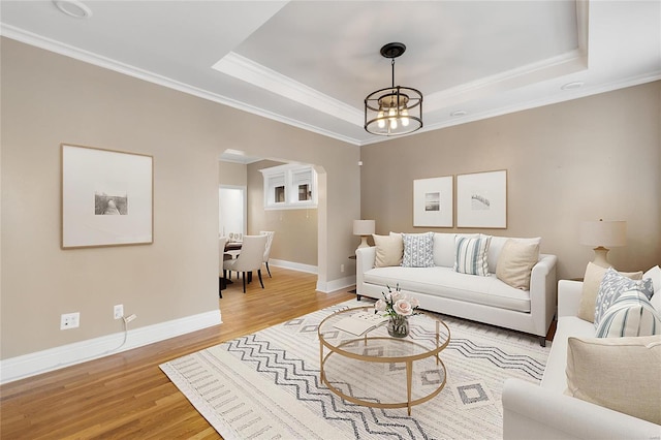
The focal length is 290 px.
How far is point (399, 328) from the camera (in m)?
2.115
